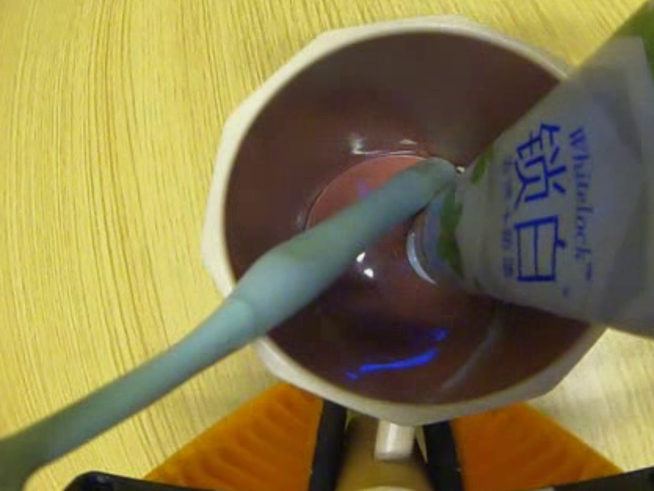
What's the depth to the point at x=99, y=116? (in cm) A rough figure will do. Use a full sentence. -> The distance from the camera to the point at x=99, y=116 is 25 cm.
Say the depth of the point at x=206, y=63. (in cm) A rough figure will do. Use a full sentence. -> From the viewpoint of this photo, the point at x=206, y=63 is 23 cm away.
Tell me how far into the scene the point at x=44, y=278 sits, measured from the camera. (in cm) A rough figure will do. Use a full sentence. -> Relative to the camera, the point at x=44, y=278 sits at a depth of 26 cm.
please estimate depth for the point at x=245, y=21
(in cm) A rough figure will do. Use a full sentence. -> The estimated depth of the point at x=245, y=21 from the camera is 23 cm.
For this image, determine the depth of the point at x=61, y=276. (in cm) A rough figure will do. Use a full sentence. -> The estimated depth of the point at x=61, y=276 from the camera is 25 cm.
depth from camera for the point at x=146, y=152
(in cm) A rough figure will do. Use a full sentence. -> Looking through the camera, the point at x=146, y=152 is about 24 cm away.
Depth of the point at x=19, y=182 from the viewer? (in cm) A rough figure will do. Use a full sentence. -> The distance between the lens and the point at x=19, y=182 is 26 cm.
